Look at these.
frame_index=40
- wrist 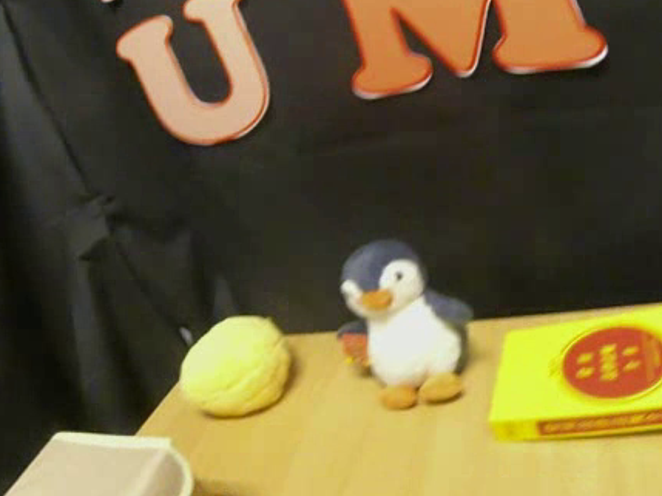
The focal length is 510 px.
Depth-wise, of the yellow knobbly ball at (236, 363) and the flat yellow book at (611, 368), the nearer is the flat yellow book.
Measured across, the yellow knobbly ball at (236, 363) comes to 155 mm.
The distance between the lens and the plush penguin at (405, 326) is 629 mm.
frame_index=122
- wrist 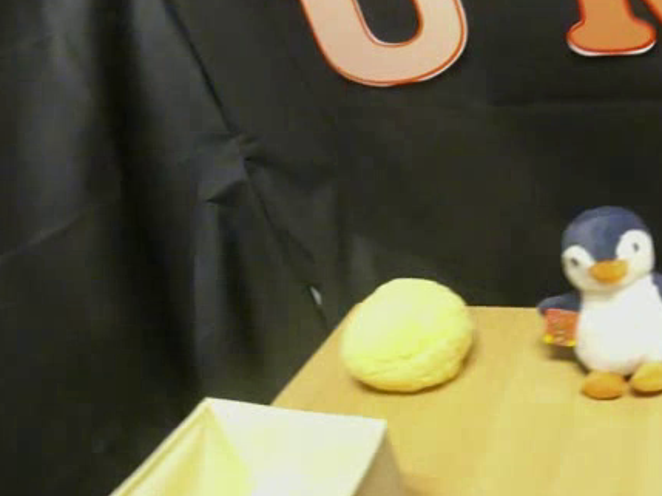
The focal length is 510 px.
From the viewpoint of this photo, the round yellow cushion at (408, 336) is 601 mm away.
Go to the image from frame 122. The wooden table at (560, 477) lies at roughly 443 mm from the camera.
